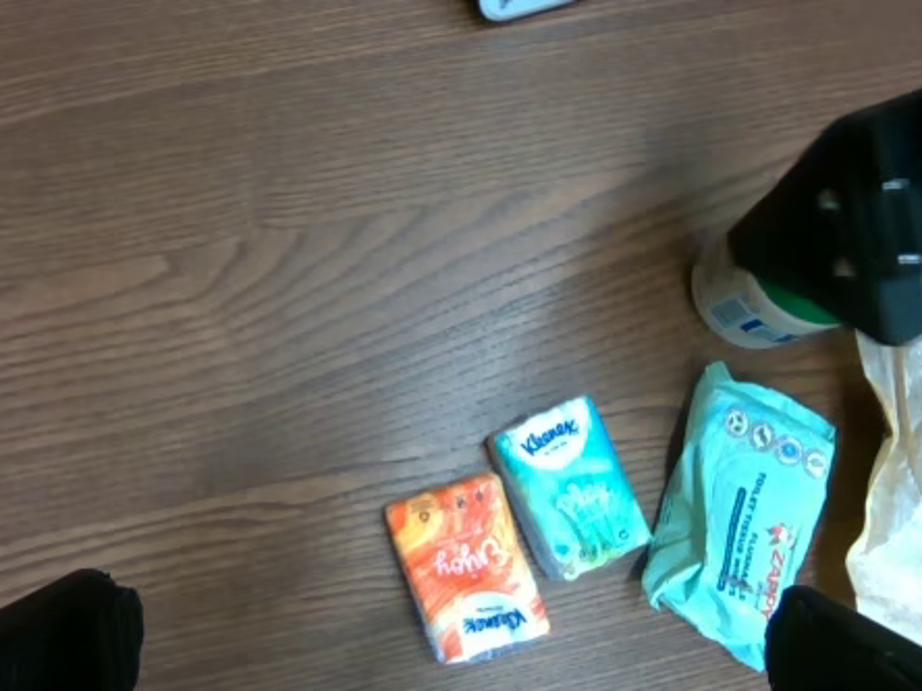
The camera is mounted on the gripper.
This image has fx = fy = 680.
Suppose the teal wipes pack at (744, 496) moved straight down the image without any sideways drift. Would it end up in the right half of the frame? -> yes
From the camera's perspective, should a hand pushing the teal tissue pack at (555, 455) sideways away from the gripper start on its right or left side? -> left
Would the teal wipes pack at (744, 496) get closer to the centre if the camera's view shifted left? -> no
If I nudge the teal tissue pack at (555, 455) horizontally to increase its separation from the gripper, does it move right or left? -> right
